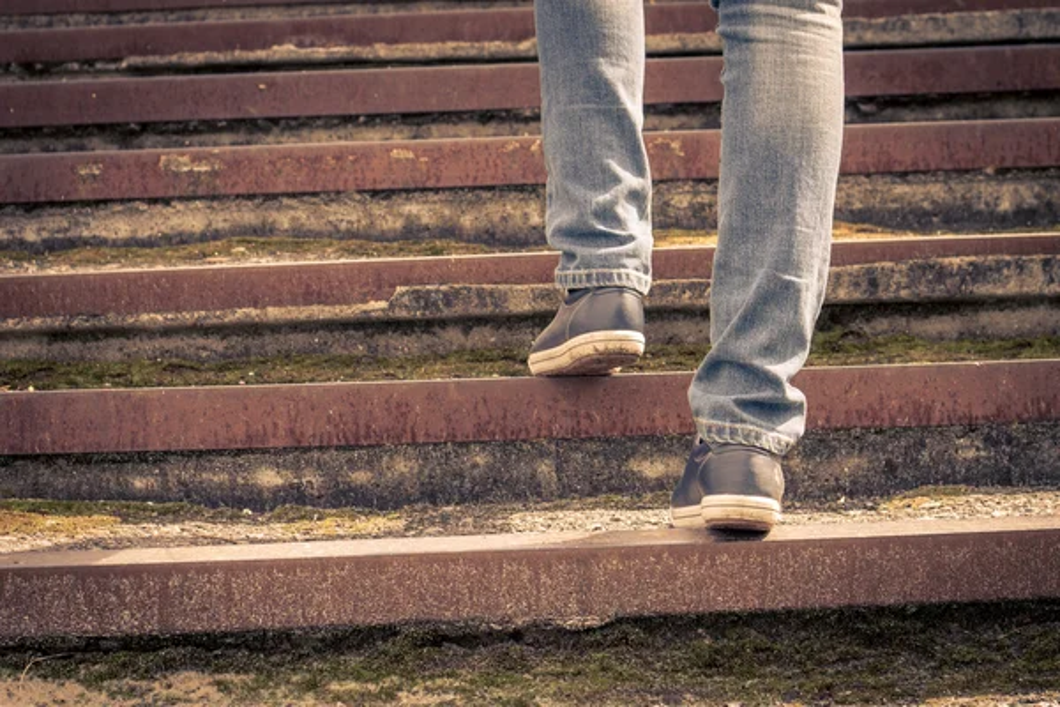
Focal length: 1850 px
The shoe at (590, 334) lies at roughly two hundred thirty centimetres from the camera.
The jeans cuff at (744, 435) and the shoe sole at (589, 354) are twenty-eight centimetres apart.
The picture puts the jeans cuff at (744, 435) at a depth of two hundred twelve centimetres.
Measured from the camera, the spot at pixel (361, 589) is two hundred thirteen centimetres away.
